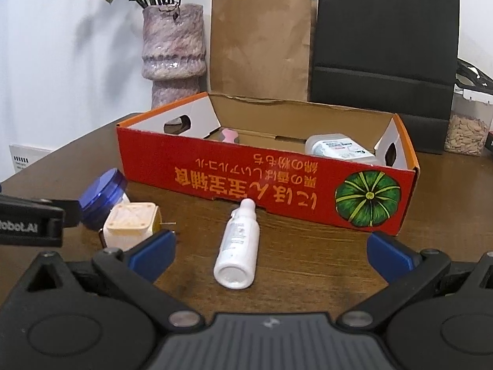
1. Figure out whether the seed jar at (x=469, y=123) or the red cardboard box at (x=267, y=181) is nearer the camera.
That's the red cardboard box.
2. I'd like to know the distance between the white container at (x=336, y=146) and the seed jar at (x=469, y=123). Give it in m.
It's about 0.308 m.
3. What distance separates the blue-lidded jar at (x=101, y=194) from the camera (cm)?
About 22.3 cm.
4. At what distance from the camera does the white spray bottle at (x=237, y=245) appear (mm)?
The white spray bottle at (x=237, y=245) sits about 198 mm away.
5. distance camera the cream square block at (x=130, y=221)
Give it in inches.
Around 8.1 in.
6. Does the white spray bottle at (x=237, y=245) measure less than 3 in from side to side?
yes
